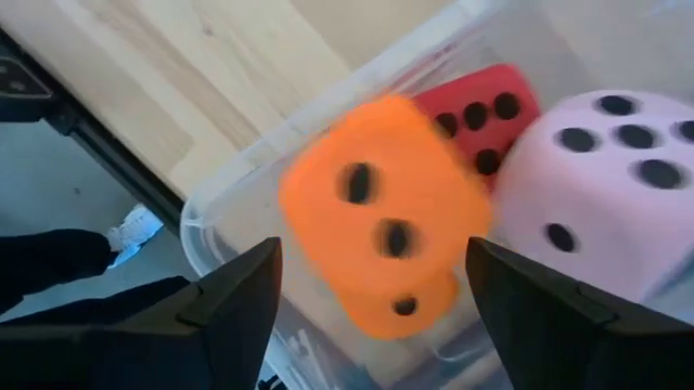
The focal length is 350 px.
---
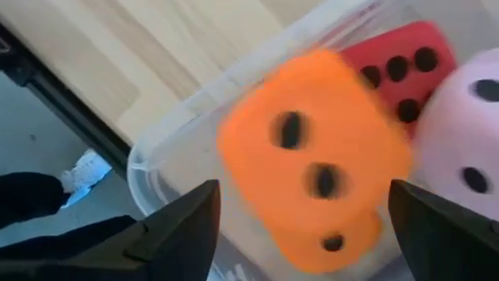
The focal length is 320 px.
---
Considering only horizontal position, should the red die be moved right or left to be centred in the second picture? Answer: left
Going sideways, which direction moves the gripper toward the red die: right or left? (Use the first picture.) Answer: right
